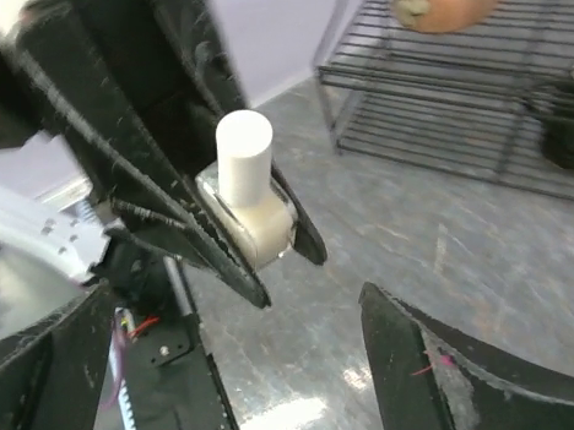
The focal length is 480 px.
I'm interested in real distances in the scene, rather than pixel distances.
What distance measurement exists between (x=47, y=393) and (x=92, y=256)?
1.505 feet

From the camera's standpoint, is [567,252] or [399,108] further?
[399,108]

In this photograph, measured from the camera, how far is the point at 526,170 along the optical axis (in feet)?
2.051

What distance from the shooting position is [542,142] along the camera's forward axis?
61.7 cm

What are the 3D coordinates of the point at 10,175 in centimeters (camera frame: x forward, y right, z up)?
(77.3, -46.8, 6.7)

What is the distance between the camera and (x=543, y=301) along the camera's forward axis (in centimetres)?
54.0

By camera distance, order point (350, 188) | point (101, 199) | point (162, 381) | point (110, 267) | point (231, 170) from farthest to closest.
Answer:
point (350, 188) > point (162, 381) > point (110, 267) > point (101, 199) > point (231, 170)

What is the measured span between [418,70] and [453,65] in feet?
0.160

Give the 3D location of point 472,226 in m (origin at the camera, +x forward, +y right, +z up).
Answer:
(0.606, 0.226, -0.014)

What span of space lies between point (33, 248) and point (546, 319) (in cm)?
55.6

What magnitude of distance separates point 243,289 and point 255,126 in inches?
2.54

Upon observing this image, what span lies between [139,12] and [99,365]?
5.01 inches

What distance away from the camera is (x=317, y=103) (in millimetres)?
782

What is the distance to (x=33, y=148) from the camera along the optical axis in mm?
759

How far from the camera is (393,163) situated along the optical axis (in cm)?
68.4

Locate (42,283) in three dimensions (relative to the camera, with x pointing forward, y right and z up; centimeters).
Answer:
(73.6, -39.4, -11.1)

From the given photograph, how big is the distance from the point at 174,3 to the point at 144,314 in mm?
531

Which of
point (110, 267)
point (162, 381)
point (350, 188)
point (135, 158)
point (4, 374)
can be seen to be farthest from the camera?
point (350, 188)

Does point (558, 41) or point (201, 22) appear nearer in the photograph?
point (201, 22)

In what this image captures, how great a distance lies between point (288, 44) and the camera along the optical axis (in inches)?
32.86

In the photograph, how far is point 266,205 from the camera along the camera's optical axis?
0.522ft

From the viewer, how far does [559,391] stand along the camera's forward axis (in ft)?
0.236

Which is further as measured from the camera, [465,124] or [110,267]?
[465,124]
